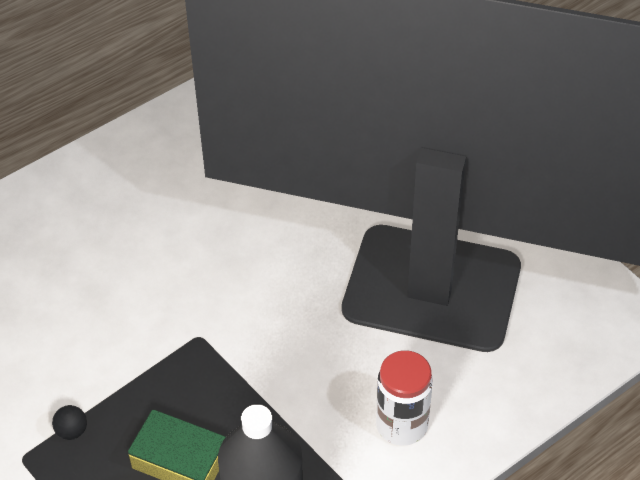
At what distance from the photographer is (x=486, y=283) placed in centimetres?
185.4

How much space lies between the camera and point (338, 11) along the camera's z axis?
4.965ft

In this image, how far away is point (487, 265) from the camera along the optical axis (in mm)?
1873

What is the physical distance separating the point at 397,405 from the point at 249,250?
37.7 cm

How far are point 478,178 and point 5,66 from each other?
5.406 ft

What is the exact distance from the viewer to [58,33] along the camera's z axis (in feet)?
10.119

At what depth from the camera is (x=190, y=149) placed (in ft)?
6.641

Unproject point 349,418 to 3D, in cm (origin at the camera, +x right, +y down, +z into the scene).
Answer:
(3.7, 22.5, 173.7)

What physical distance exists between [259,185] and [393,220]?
9.46 inches

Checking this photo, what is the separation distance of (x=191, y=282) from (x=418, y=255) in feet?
1.055

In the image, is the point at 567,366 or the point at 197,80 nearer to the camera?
the point at 197,80

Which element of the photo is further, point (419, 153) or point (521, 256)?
point (521, 256)

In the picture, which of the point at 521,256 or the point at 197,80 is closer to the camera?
the point at 197,80

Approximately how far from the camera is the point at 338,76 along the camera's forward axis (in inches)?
62.66

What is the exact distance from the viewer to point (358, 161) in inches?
66.80

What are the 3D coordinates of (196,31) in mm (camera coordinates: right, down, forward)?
(-143, -241, 1597)

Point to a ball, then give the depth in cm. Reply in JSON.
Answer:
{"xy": [69, 422], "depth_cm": 169.0}

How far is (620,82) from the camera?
1.482 m

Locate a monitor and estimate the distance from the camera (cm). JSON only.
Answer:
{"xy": [430, 139], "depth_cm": 163.1}
